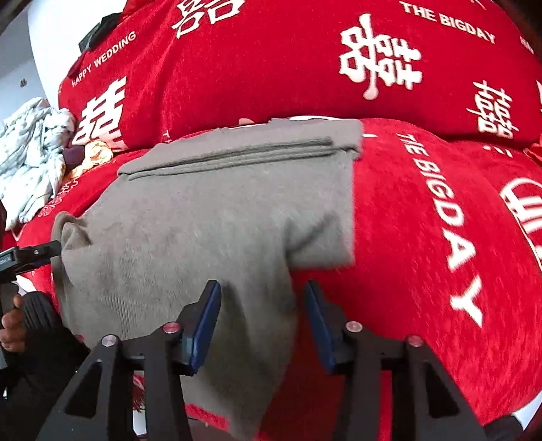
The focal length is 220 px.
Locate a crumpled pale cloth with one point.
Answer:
(29,155)

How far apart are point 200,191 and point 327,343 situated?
20.8cm

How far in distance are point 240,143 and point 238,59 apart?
28.5 cm

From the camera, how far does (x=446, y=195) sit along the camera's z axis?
0.169 m

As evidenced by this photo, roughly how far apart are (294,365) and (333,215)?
0.365ft

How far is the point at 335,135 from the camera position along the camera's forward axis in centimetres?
25.2

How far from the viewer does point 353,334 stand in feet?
0.225

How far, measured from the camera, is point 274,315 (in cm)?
12.1

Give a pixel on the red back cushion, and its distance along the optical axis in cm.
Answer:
(302, 59), 36.1 cm

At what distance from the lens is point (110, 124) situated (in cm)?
53.9

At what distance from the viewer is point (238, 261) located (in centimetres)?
14.3

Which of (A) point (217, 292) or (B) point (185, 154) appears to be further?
(B) point (185, 154)

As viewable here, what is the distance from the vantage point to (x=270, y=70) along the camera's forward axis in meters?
0.389

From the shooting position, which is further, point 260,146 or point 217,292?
point 260,146

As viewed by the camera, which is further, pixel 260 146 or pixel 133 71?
pixel 133 71

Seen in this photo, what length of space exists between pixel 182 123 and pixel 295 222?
0.514 m

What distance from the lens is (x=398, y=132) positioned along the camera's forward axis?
324 mm

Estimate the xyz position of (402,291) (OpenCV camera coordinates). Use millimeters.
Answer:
(87, 45, 119)

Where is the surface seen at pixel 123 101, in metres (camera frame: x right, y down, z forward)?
(-0.473, -0.397, 0.515)
